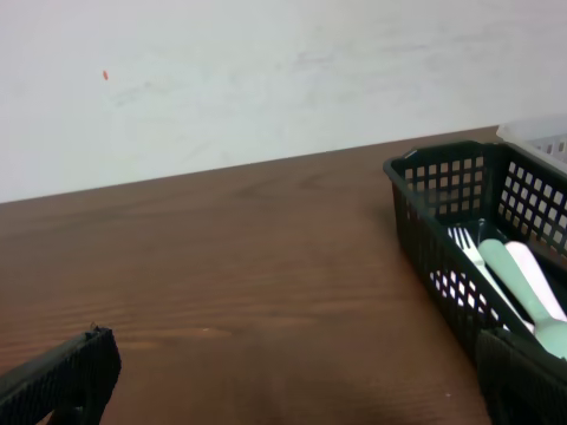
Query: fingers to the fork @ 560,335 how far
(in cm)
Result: 25.0
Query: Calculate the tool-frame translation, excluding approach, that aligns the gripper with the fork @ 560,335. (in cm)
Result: 18.3 to the right and 11.6 down
